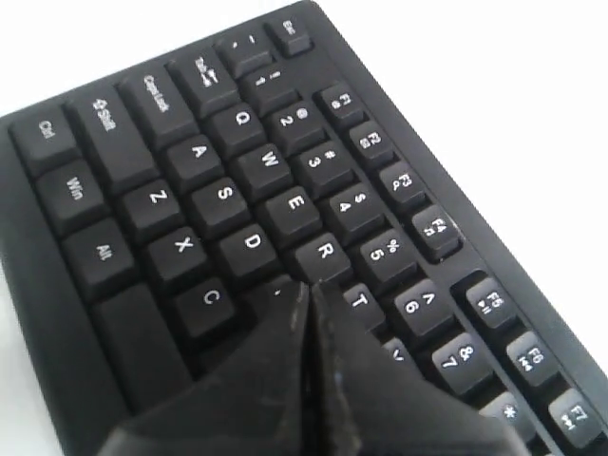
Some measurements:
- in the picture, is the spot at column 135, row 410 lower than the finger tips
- yes
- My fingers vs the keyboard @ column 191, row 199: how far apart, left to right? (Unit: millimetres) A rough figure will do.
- left: 37 millimeters
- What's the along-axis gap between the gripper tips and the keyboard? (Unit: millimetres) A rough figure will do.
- around 43 millimeters
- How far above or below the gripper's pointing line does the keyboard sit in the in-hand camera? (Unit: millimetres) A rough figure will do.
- up: 23 millimeters
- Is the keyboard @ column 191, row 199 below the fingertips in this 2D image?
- no
